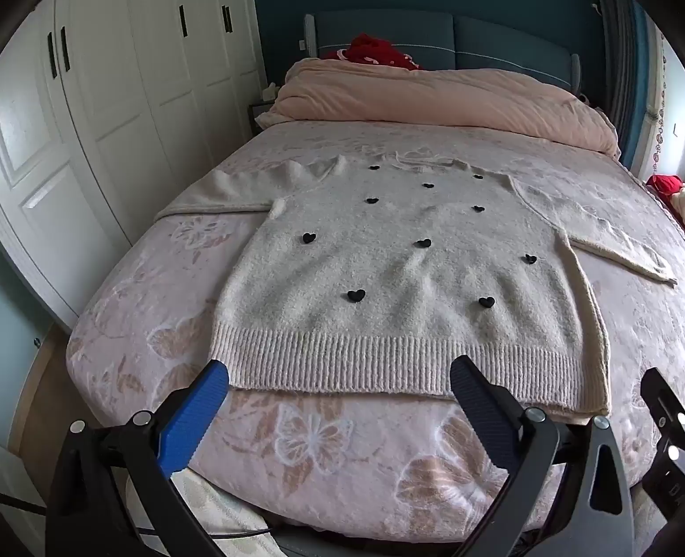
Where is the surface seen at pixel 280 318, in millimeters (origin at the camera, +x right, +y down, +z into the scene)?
(-64, 41, 279)

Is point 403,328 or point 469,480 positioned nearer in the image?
point 469,480

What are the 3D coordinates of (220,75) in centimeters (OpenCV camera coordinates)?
(-71.9, -122.1, 117.3)

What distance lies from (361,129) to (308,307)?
703 millimetres

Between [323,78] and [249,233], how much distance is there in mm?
838

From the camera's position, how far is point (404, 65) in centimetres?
100.6

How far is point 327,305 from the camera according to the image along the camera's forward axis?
0.290 m

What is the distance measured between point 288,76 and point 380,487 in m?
1.574

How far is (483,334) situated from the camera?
9.89 inches

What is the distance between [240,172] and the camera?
590 millimetres

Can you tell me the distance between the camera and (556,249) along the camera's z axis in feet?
1.088

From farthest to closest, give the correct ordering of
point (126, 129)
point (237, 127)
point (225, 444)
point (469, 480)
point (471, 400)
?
point (237, 127) > point (126, 129) > point (225, 444) > point (469, 480) > point (471, 400)

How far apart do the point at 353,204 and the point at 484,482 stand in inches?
16.28

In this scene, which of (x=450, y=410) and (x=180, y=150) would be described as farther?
(x=180, y=150)

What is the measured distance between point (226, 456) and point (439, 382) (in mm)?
204

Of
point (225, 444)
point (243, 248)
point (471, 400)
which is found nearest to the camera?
point (471, 400)

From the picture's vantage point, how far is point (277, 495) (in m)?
0.170

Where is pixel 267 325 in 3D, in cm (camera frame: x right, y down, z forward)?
(-7.8, 4.8, 27.4)

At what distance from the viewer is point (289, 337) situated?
264 mm

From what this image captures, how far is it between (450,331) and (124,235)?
120.2 cm

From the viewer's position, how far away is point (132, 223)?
0.892 metres

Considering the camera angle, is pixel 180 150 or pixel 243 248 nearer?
pixel 243 248

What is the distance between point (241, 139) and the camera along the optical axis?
1587mm
